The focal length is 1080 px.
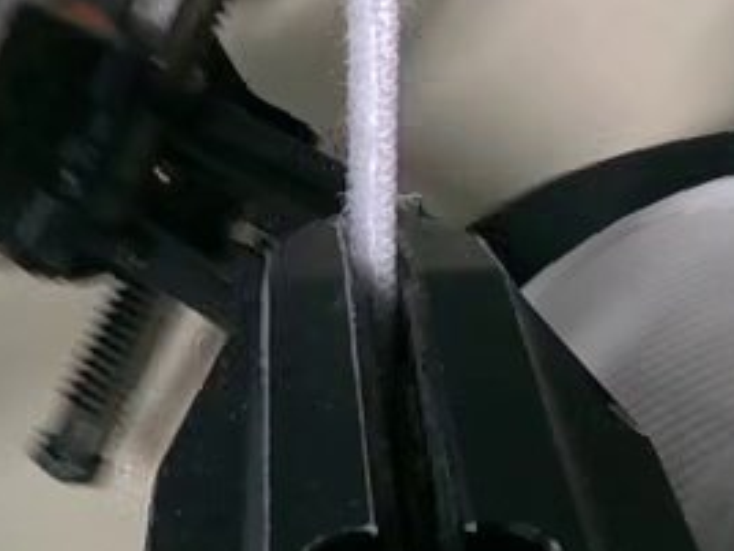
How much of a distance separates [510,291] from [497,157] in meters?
0.131

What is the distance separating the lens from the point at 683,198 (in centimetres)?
12.5

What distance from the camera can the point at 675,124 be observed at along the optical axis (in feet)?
0.639

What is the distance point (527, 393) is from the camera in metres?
0.073

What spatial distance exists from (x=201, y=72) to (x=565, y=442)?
0.118 meters

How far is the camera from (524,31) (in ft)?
0.736

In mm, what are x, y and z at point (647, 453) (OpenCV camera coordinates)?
(19, 12, 75)

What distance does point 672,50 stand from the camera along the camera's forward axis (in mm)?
202

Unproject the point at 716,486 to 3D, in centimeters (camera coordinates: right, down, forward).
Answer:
(2.6, 1.6, 8.4)

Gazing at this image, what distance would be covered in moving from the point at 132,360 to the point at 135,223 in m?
0.040

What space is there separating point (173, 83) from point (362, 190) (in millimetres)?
86

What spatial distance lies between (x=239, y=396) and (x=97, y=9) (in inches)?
4.51

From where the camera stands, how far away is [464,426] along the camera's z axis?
7.0 cm

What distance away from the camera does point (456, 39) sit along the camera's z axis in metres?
0.233

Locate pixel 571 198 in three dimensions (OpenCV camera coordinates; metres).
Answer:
(0.033, -0.013, 0.177)

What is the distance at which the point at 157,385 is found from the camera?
0.763 ft

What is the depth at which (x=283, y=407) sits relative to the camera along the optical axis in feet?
0.232

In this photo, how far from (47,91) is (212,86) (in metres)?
0.037
